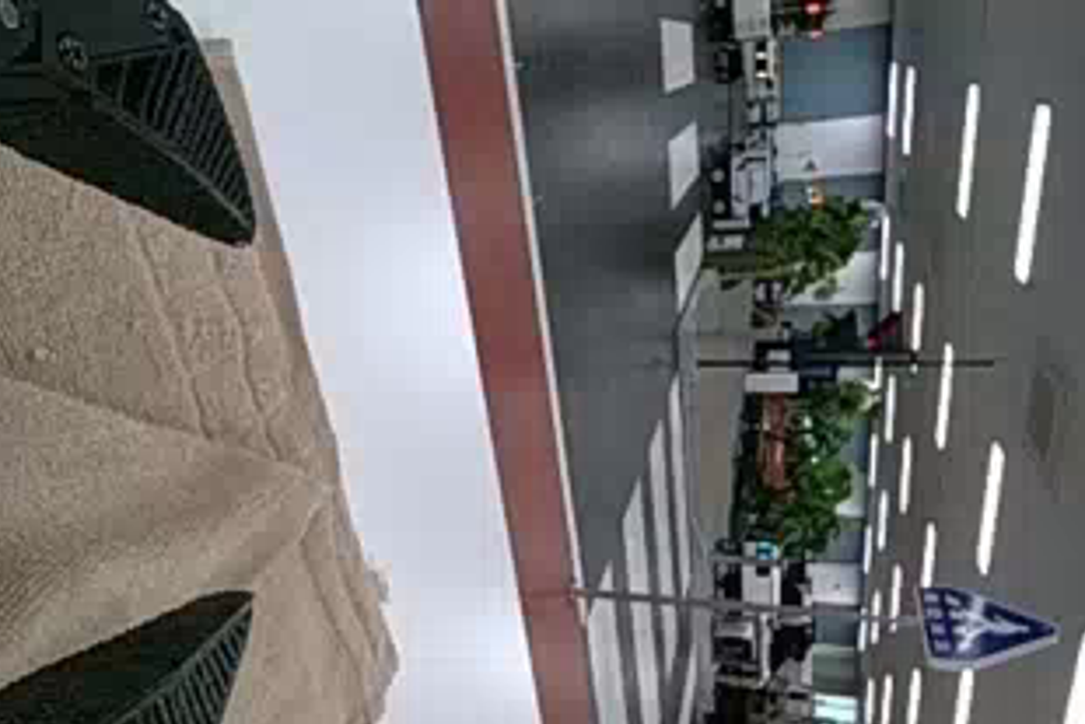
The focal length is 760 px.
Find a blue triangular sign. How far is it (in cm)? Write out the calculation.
Pixel: (981, 634)
Edge pixels: (925, 629), (1058, 629)
Apparent span = 1058 - 925 = 133 px
True span: about 49.9 cm
Depth = focal length * true span / apparent span = 760 * 49.9 / 133 = 285.1 cm
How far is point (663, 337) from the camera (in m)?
6.128
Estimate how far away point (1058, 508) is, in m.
4.937
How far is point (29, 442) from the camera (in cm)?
21.5
